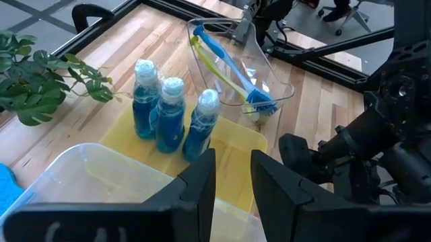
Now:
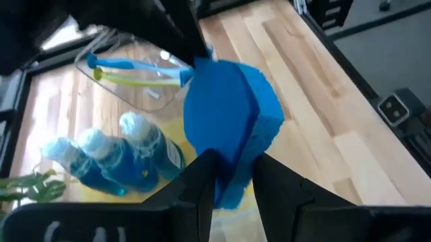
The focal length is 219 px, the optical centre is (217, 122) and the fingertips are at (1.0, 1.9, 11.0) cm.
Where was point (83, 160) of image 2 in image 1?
[151, 94]
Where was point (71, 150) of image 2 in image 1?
[151, 80]
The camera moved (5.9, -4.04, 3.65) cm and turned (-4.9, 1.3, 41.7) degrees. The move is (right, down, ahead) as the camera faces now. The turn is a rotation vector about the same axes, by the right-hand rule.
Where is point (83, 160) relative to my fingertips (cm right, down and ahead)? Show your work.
Match in image 1: (151, 94)
Lens distortion: small
Corrected for the turn = (151, 94) rotated by (4.9, -1.3, -41.7) degrees = (137, 130)
Disparity in x = 137 − 83 = 54 px
Pixels from centre = 137 − 217 = -80 px
Depth = (focal length × move right − pixels from centre × move ahead) ÷ disparity = (219 × 5.9 − (-80) × 3.65) ÷ 54 = (1292.1 − (-292)) ÷ 54 = 1584.1 ÷ 54 = 29.3 cm
Right of the camera ≈ -18.1 cm
Down from the camera ≈ 5.2 cm
From the fingertips = (right, down, depth) − fingertips = (-18.1, 5.2, 29.3) − (1.0, 1.9, 11.0) = (-19.1, 3.3, 18.3) cm
Between the fingers? no
